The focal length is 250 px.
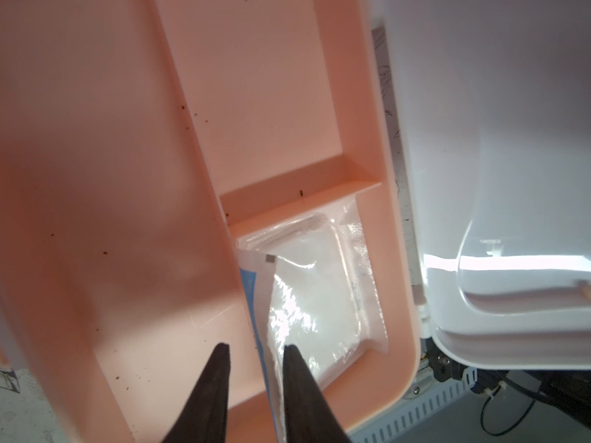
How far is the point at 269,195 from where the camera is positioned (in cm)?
12.1

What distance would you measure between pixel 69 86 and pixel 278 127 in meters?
0.084

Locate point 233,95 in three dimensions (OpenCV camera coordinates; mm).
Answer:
(-28, -52, 106)

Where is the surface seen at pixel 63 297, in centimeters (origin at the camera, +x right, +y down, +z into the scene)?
(-9.7, 3.0, 9.2)

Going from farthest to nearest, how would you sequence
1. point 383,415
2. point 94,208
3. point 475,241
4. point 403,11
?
point 383,415
point 475,241
point 403,11
point 94,208

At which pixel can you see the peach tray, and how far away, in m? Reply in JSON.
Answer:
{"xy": [86, 191], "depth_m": 0.090}

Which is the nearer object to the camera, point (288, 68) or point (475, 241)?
point (288, 68)

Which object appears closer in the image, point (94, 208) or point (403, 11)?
point (94, 208)

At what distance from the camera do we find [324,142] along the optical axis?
0.127 meters

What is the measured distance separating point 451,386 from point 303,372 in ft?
1.284

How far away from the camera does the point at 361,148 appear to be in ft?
0.406

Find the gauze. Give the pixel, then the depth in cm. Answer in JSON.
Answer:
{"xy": [308, 304], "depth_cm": 13.7}

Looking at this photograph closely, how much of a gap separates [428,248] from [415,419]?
0.324m

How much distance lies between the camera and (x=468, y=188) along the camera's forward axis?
0.461 feet

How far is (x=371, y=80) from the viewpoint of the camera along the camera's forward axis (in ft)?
0.357

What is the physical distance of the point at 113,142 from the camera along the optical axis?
90 millimetres

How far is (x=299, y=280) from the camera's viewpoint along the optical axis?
0.132 m

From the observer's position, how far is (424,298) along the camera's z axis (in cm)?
14.3

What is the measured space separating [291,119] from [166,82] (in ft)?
0.183
